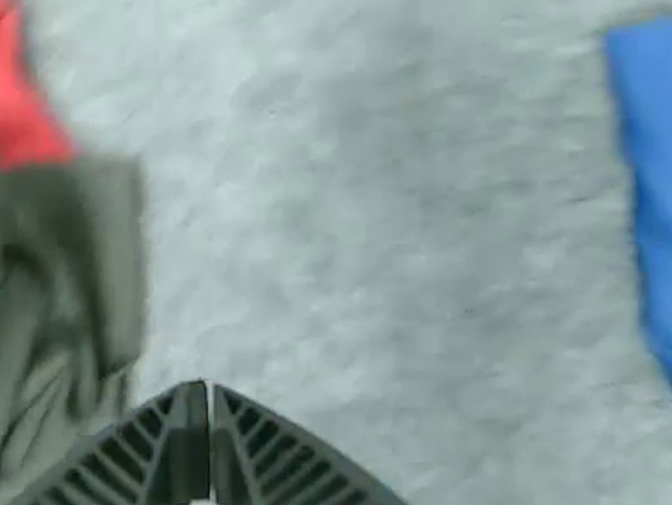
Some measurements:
Query: Depth of pixel (592, 142) from the viewer?
A) 7.1 cm B) 19.1 cm C) 31.3 cm D) 11.6 cm
Result: C
Query: What's the range from the camera to pixel (580, 191)?
A) 14.6 cm B) 31.0 cm
Result: B
Query: What depth does the camera see pixel (388, 231) at?
A) 59.7 cm B) 30.5 cm
Result: B
Query: depth of pixel (29, 234)
A) 25.9 cm B) 48.3 cm
Result: A
Query: distance from camera to pixel (473, 284)?
A) 30.3 cm B) 58.3 cm C) 112.2 cm D) 215.8 cm
Result: A
Query: Estimate depth: pixel (642, 452).
A) 218.0 cm B) 57.8 cm C) 112.3 cm D) 29.8 cm
Result: D
